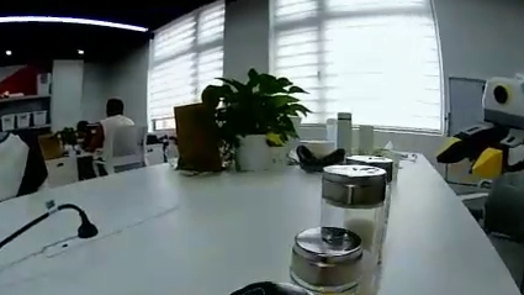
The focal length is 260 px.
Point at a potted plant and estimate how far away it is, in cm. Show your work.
Pixel: (253, 109)
Endpoints: (219, 133), (299, 100)
Size in the image = √((299 - 219)² + (133 - 100)²) = 87 px
True size ≈ 29.9 cm
Depth = focal length · true size / size in the image = 260 · 29.9 / 87 = 89.4 cm
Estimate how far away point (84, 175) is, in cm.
224.8
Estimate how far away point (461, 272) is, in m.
0.23
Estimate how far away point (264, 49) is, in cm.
251.4
